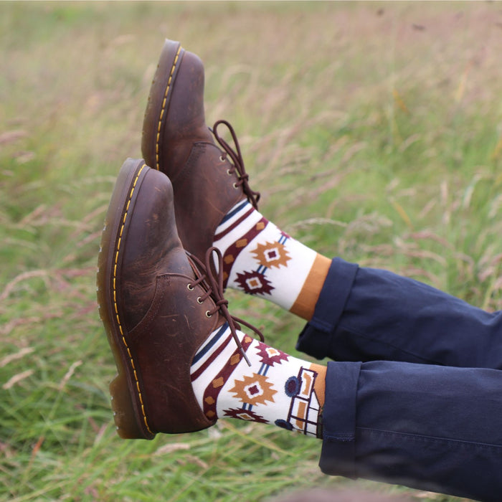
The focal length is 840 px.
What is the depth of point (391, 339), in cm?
93.3
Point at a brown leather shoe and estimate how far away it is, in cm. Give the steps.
Location: (151, 308)
Endpoints: (138, 161), (162, 430)
Size in pixels = √((162 − 138)² + (430 − 161)²) = 270 px
Real size ≈ 28.4 cm
Depth = focal length × real size ÷ size in pixels = 840 × 28.4 ÷ 270 = 88.4 cm
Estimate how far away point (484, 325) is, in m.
0.900
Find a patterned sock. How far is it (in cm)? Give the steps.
Location: (258, 384)
Endpoints: (193, 361), (321, 406)
Size in pixels = √((321 − 193)² + (406 − 361)²) = 136 px
Real size ≈ 14.1 cm
Depth = focal length × real size ÷ size in pixels = 840 × 14.1 ÷ 136 = 87.1 cm
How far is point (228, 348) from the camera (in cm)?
89.6
